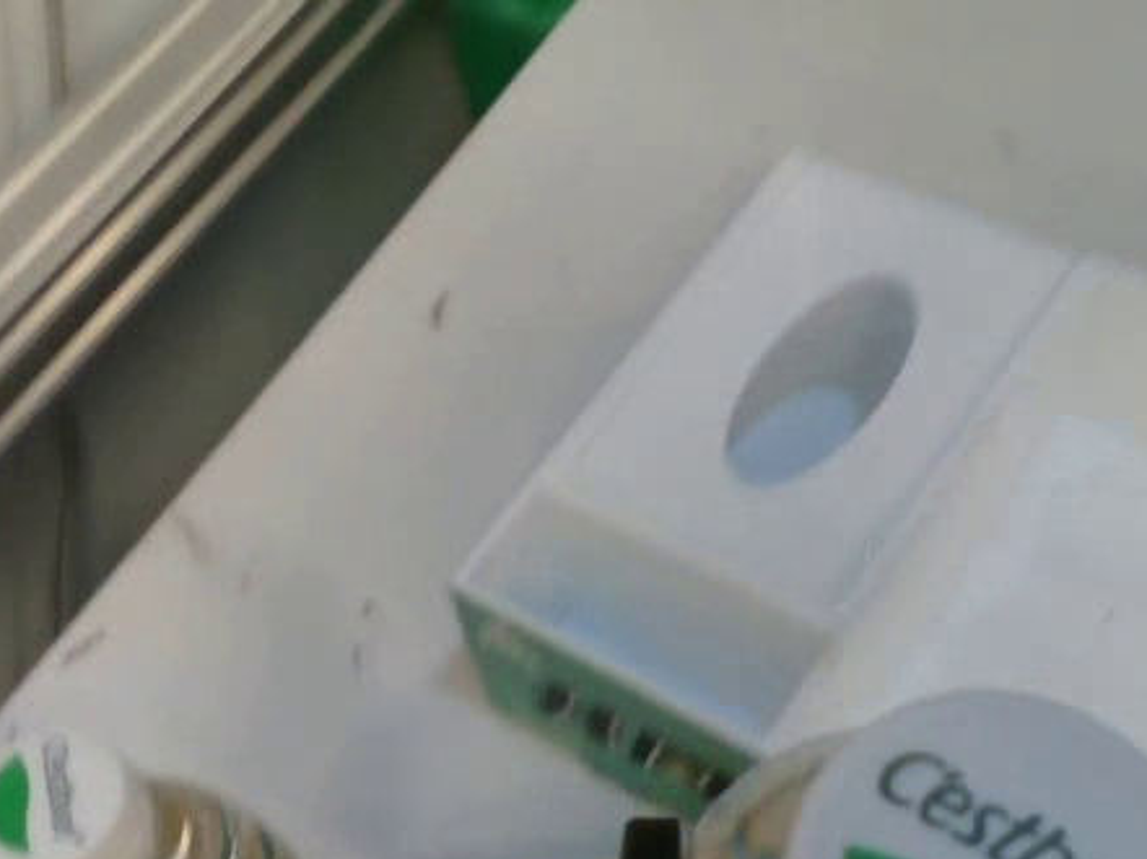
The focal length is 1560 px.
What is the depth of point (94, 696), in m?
0.54
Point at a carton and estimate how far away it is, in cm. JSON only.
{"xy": [803, 494], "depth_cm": 45.5}
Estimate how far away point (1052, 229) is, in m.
0.59
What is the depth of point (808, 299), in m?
0.49
